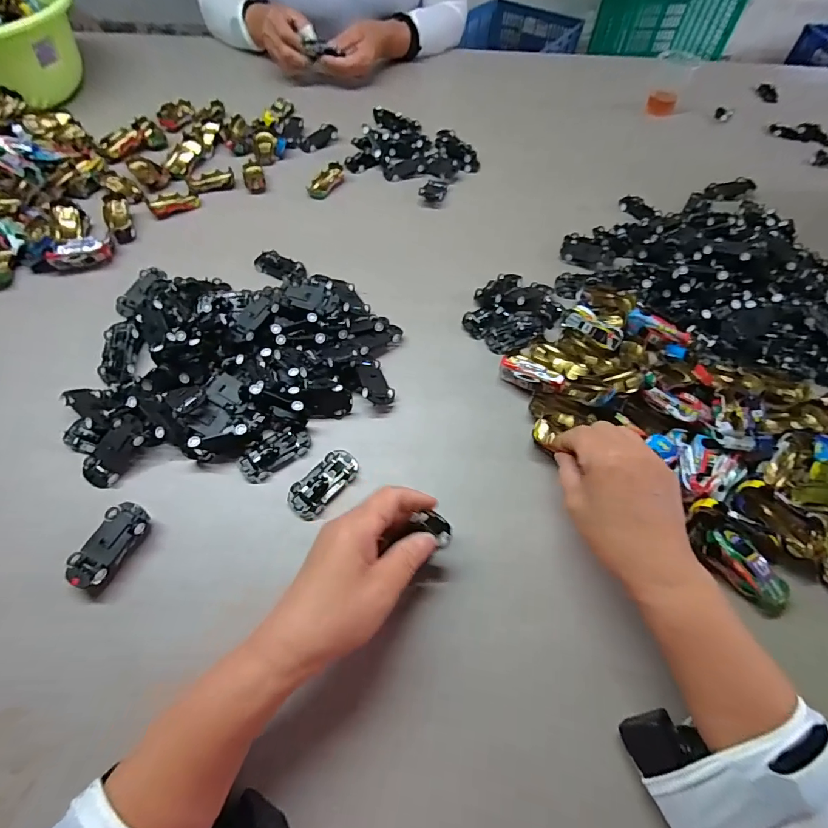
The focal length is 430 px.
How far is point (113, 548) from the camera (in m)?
0.323
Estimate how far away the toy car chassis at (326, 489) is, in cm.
36.7
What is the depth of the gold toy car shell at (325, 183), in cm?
60.0
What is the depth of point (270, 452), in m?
0.373
